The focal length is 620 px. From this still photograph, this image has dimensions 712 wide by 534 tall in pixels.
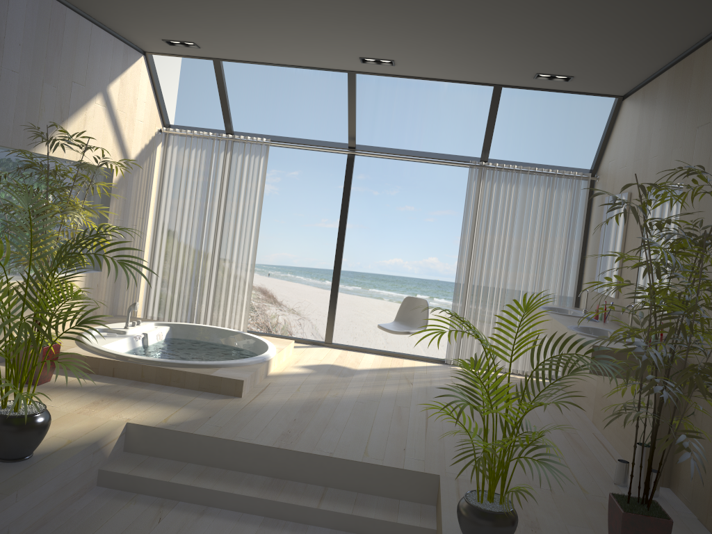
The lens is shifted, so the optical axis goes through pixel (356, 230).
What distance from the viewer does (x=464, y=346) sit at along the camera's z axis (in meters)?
6.23

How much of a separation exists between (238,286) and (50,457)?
138 inches

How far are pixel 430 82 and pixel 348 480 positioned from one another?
14373 millimetres

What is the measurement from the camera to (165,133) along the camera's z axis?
6.59 meters

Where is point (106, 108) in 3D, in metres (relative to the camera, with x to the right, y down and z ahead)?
(-2.24, -1.08, 5.50)

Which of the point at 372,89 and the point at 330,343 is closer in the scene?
the point at 330,343

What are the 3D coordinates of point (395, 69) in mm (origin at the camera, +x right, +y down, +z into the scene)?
(362, -1452, 5580)

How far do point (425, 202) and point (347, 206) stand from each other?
1033cm

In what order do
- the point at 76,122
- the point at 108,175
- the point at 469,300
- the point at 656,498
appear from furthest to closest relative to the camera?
1. the point at 469,300
2. the point at 108,175
3. the point at 76,122
4. the point at 656,498

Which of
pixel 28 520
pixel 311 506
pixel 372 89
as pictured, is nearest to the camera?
pixel 28 520

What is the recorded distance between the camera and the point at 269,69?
16.2 m

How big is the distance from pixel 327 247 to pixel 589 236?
11.0 metres

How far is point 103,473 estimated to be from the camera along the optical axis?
3333 mm

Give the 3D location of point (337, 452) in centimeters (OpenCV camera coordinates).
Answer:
(-11, 128, 355)

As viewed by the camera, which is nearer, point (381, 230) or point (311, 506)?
point (311, 506)

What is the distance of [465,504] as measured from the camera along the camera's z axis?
261cm

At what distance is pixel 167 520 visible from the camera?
3069mm

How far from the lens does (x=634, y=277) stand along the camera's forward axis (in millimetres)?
4672

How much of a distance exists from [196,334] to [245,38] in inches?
111

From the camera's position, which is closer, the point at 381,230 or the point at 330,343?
the point at 330,343

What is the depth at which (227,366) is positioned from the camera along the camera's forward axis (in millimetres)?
4660

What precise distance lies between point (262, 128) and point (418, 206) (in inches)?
183

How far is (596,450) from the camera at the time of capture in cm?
416
